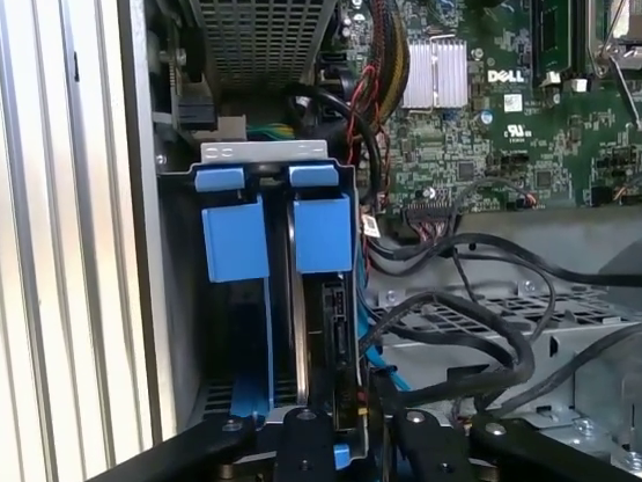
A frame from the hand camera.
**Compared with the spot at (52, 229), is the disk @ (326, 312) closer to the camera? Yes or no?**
Yes.

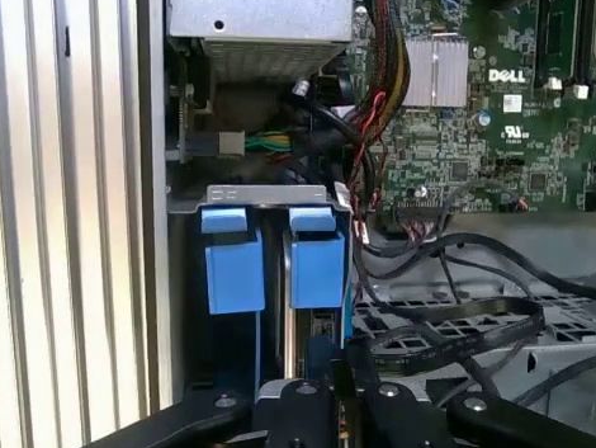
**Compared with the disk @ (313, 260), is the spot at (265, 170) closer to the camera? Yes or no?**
No.

